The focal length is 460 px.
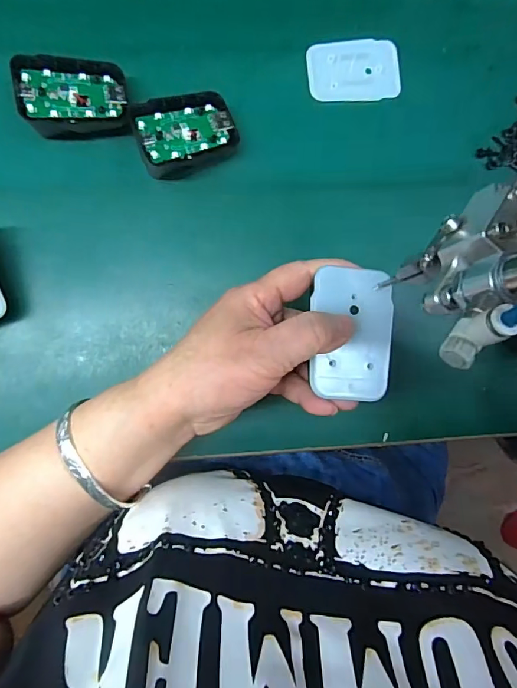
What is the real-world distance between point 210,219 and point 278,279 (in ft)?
0.385

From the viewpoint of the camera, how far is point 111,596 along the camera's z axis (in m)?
0.205

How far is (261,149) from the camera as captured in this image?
0.339 meters

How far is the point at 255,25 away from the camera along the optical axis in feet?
1.105

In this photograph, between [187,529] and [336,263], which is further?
[336,263]

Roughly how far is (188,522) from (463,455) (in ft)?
3.548

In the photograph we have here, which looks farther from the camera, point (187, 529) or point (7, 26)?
point (7, 26)

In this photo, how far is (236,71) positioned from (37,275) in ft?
0.698

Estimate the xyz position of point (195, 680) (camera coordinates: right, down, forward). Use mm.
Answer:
(-24, 128, 180)

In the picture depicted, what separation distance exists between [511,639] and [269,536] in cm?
11.6

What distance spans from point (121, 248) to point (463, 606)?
0.297m

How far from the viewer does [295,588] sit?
0.228m

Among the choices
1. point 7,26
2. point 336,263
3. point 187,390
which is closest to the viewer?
point 187,390

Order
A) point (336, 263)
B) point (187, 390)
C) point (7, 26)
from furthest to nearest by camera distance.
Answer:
point (7, 26), point (336, 263), point (187, 390)

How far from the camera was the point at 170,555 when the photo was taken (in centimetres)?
21.1

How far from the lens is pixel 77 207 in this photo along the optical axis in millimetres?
334

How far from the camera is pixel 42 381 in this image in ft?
1.044

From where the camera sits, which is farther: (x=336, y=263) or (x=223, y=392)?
(x=336, y=263)

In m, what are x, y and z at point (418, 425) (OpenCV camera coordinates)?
(0.122, 0.062, 0.352)

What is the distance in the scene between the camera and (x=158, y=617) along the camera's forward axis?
18.6 cm

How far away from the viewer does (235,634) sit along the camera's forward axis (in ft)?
0.656

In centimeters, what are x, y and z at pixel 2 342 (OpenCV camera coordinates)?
(-18.0, -0.1, 31.9)

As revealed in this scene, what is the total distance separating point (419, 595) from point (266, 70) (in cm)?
35.5
